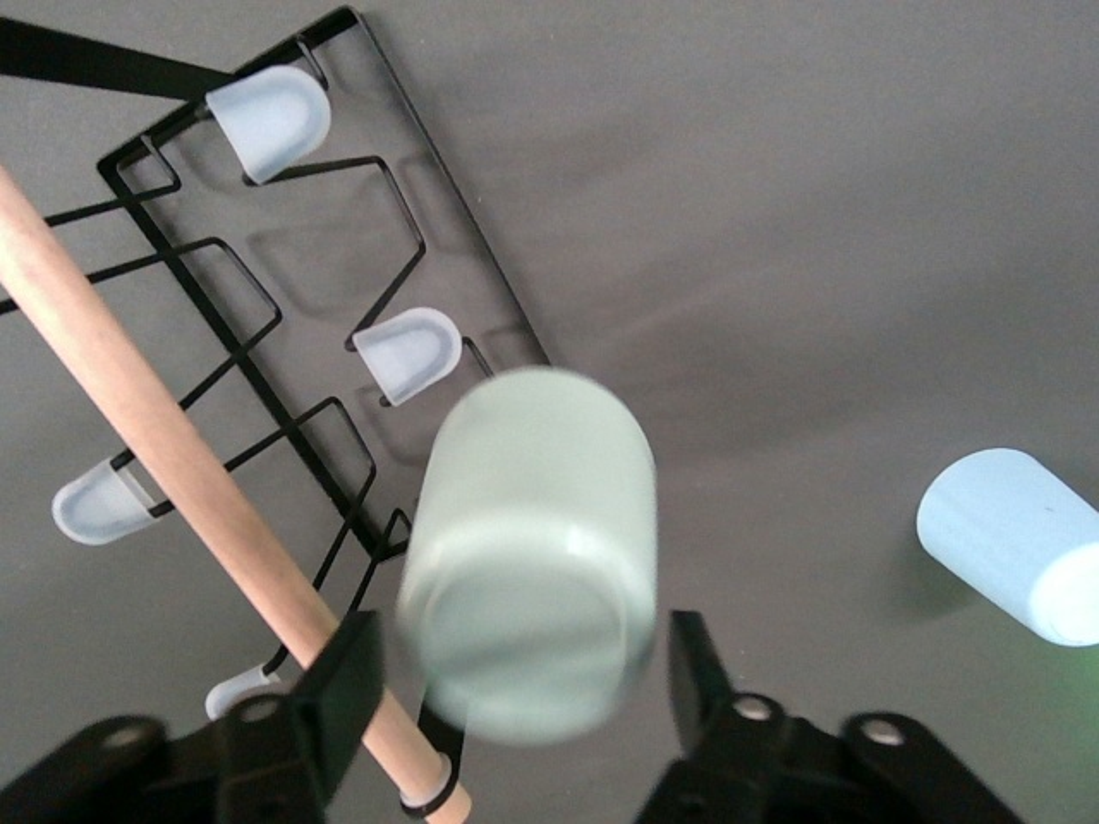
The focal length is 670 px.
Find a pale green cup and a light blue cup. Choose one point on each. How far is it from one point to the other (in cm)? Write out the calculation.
Pale green cup: pixel (534, 575), depth ≈ 13.0 cm
Light blue cup: pixel (1012, 541), depth ≈ 31.3 cm
Gap across the image ≈ 22.4 cm
Depth gap = 31.3 − 13.0 = 18.3 cm
Straight-line distance = √(gap across the image² + depth gap²) = √(22.4² + 18.3²) = 28.9 cm
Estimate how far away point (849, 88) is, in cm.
29.2
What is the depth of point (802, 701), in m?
0.418
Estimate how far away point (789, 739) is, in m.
0.105
